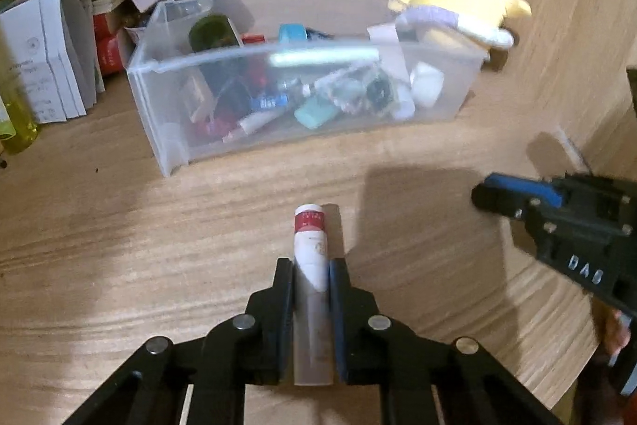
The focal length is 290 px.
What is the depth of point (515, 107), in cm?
29.1
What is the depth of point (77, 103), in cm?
19.0
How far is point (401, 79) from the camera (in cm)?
18.4
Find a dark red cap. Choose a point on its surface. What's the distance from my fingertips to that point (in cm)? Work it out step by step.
Where the fingertips would meet: at (312, 270), depth ≈ 13.1 cm
Dark red cap: at (310, 221), depth ≈ 13.5 cm
Ahead = object depth − fingertip depth = 13.5 − 13.1 = 0.4 cm
Right of the fingertips ≈ -0.1 cm
Down from the fingertips ≈ -2.3 cm
Straight-line distance = √(ahead² + right² + down²) = √(0.4² + (-0.1)² + (-2.3)²) = 2.3 cm
